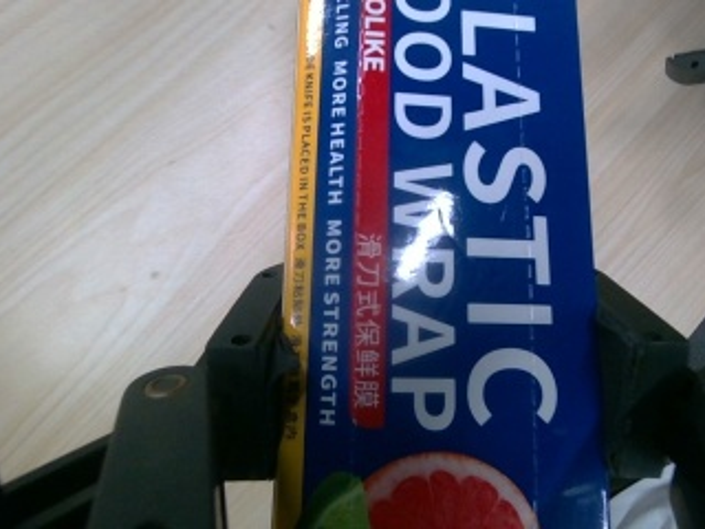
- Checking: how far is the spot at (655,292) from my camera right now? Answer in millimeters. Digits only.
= 262
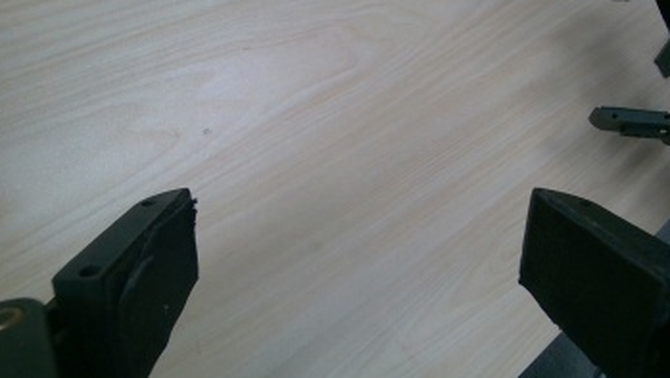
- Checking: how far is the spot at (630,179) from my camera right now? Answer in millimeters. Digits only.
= 350
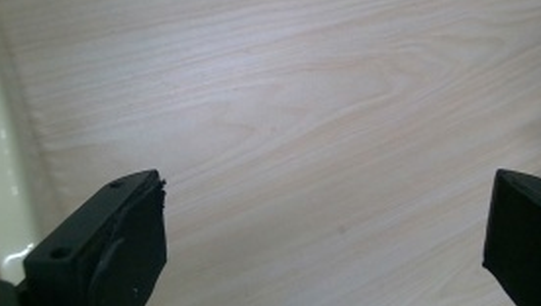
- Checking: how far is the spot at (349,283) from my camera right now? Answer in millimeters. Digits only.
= 295
